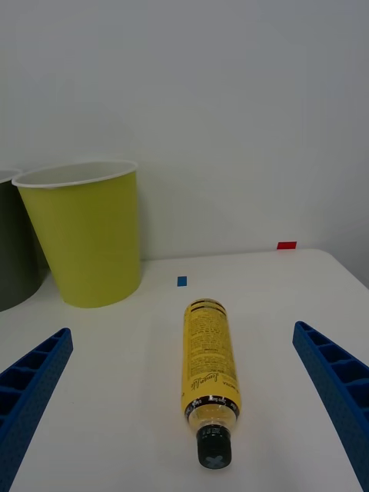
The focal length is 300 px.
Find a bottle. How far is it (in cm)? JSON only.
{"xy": [210, 361], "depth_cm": 32.8}
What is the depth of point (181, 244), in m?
0.685
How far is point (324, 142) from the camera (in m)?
0.594
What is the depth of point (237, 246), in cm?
69.0
